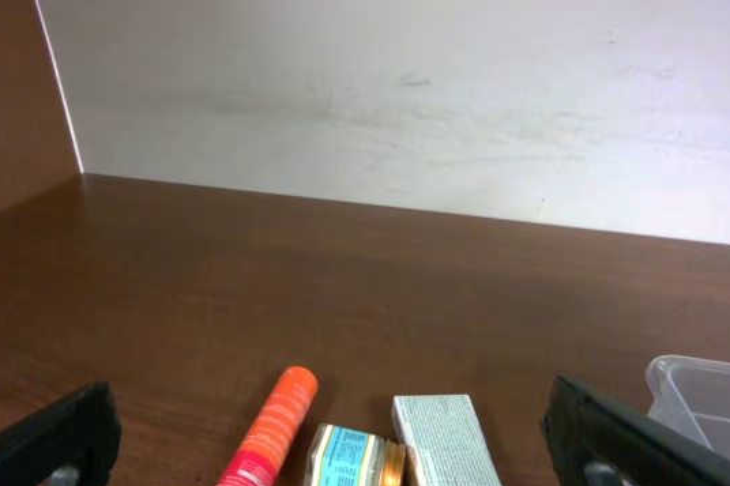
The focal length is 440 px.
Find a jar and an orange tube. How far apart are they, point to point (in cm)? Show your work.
Jar: pixel (354, 460), depth ~ 23.8 cm
Orange tube: pixel (258, 462), depth ~ 24.4 cm
Difference across the image ~ 5.3 cm
Depth difference = 24.4 - 23.8 = 0.6 cm
Distance = sqrt(difference across the image**2 + depth difference**2) = sqrt(5.3**2 + 0.6**2) = 5.3 cm
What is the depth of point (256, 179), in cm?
66.0
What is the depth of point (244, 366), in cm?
35.0
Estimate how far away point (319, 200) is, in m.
0.649
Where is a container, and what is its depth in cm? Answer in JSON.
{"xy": [711, 394], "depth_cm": 27.6}
